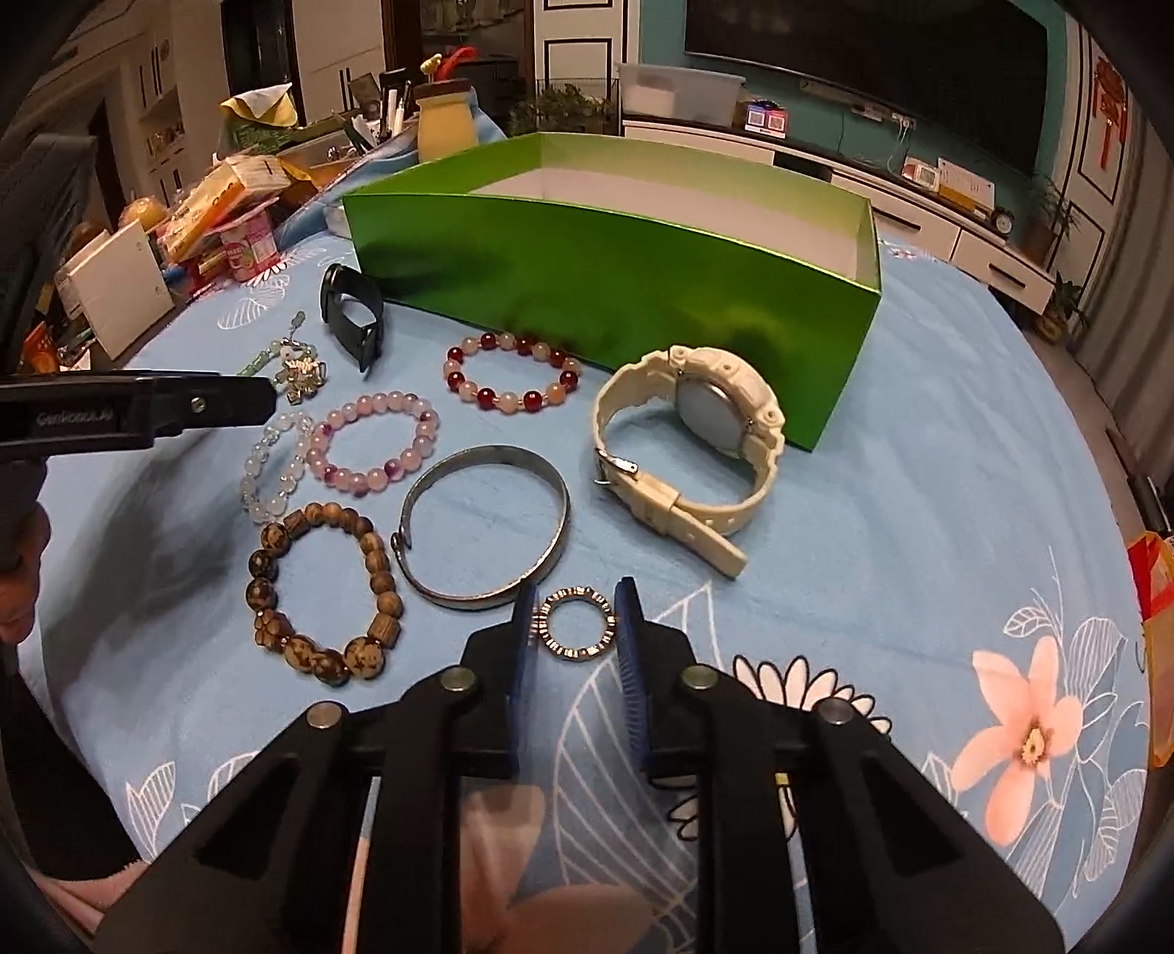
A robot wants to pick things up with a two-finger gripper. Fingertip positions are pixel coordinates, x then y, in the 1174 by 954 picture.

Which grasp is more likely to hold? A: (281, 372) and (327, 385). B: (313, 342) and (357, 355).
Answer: A

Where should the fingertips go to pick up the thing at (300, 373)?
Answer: [[278, 403], [328, 353]]

